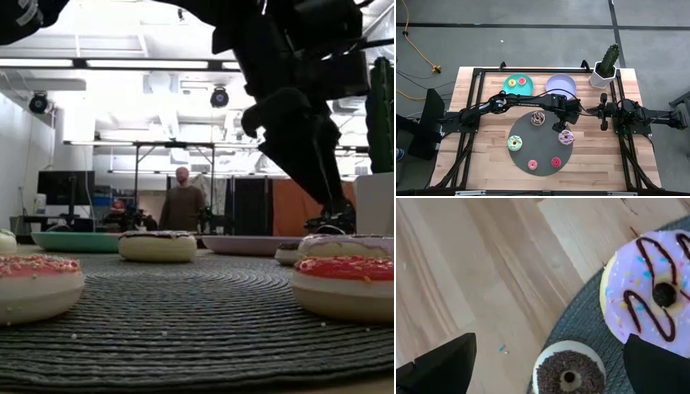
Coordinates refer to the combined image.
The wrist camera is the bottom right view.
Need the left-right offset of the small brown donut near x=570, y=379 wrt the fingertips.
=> right: 0.6 in
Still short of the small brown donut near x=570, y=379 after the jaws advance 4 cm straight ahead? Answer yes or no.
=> no
